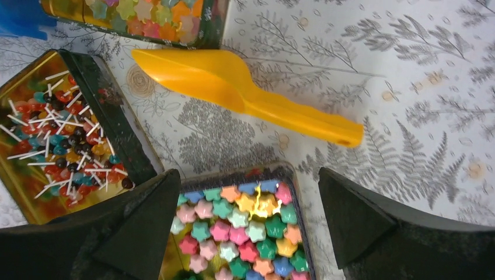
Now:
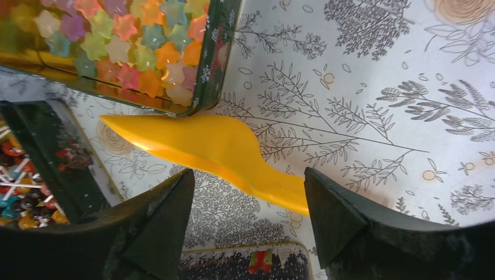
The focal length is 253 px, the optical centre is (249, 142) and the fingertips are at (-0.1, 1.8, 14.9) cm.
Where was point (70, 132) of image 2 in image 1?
[106, 78]
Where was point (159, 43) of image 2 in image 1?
[174, 3]
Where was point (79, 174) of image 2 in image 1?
[113, 108]
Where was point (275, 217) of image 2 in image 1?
[267, 141]
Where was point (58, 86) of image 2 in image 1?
[97, 45]
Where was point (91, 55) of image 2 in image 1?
[123, 15]
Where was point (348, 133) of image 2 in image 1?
[321, 66]
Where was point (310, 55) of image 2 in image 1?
[289, 5]
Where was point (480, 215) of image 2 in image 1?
[431, 128]
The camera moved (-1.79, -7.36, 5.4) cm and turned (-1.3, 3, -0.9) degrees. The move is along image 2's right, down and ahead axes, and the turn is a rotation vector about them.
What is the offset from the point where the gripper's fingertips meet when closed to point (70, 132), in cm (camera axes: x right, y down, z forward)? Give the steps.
Same point in image 1: (106, 78)
Lens distortion: small
With the camera's turn undone = (106, 78) rotated by (1.3, -3, 0.9) degrees = (88, 67)
Shift in y = 67 - 132 = -65 px
Pixels from centre = 67 - 142 = -75 px
Depth = (focal length * move down - pixels from centre * move ahead) / shift = (253 * (-7.36) - (-75) * 5.4) / (-65) = (-1862.08 - (-405)) / (-65) = -1457.08 / (-65) = 22.4 cm
Right of the camera ≈ -16.0 cm
Down from the camera ≈ -1.0 cm
Offset = (right, down, depth) - fingertips = (-16.0, -1.0, 22.4) - (-0.1, 1.8, 14.9) = (-15.9, -2.8, 7.5) cm
Would the fingertips close on that exact spot? no
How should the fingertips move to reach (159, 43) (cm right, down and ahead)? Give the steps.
Same point in image 1: (174, 3)
Lens distortion: small
With the camera's turn undone = (174, 3) rotated by (1.3, -3, 0.9) degrees = (161, -8)
Shift in y = -8 - 43 = -51 px
Pixels from centre = -8 - 142 = -150 px
Depth = (focal length * move down - pixels from centre * move ahead) / shift = (253 * (-7.36) - (-150) * 5.4) / (-51) = (-1862.08 - (-810)) / (-51) = -1052.08 / (-51) = 20.6 cm
Right of the camera ≈ -7.5 cm
Down from the camera ≈ -8.2 cm
Offset = (right, down, depth) - fingertips = (-7.5, -8.2, 20.6) - (-0.1, 1.8, 14.9) = (-7.4, -10.0, 5.7) cm
Would the fingertips close on that exact spot? no
